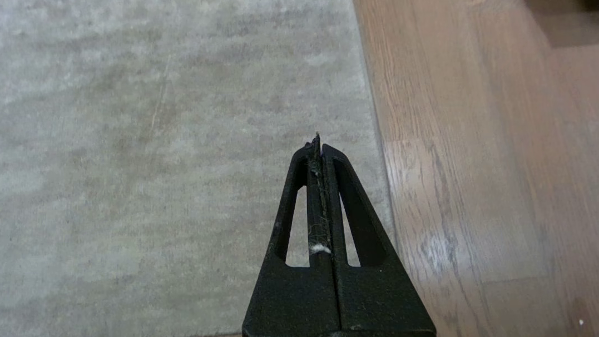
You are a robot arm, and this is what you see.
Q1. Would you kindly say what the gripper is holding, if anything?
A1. Nothing, as far as I can see

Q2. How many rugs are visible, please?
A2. There is one rug in view.

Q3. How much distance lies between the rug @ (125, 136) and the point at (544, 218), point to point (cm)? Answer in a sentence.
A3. As the crow flies, the rug @ (125, 136) to the point at (544, 218) is 85.7 cm.

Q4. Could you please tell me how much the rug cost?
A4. Can't tell from the photo

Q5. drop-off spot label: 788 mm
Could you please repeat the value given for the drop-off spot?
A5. The value given for the drop-off spot is 788 mm.

